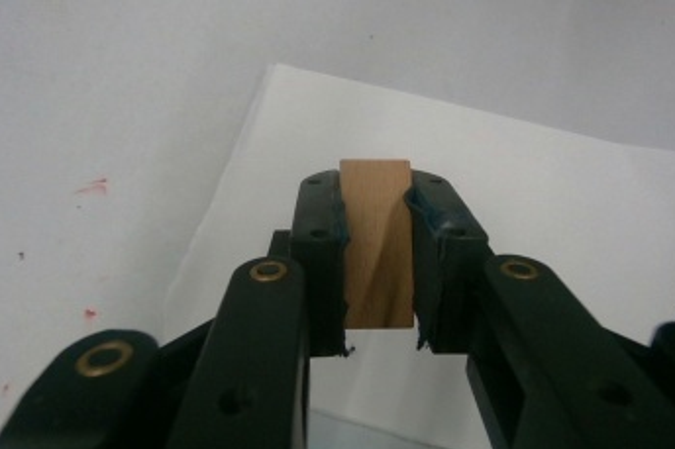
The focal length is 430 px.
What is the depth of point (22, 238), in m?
0.145
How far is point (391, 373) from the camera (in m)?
0.133
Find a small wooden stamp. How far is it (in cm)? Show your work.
Pixel: (377, 244)
Edge pixels: (375, 159), (378, 327)
Span in the image = √((378 − 375)² + (327 − 159)²) = 168 px
Physical span ≈ 4.0 cm
Distance from the camera = focal length × physical span ÷ span in the image = 430 × 4.0 ÷ 168 = 10.2 cm
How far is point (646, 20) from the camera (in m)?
0.151
